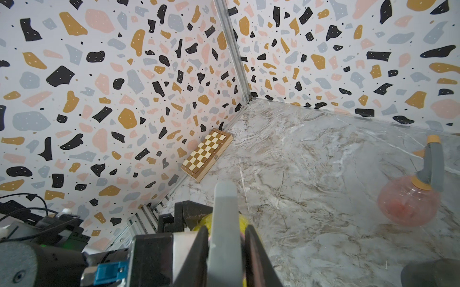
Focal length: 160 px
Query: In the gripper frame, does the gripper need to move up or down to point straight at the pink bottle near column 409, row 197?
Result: down
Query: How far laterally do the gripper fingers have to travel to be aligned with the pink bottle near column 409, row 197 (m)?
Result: 0.365 to the right
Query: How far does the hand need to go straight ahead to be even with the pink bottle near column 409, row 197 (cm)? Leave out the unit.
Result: 18.3
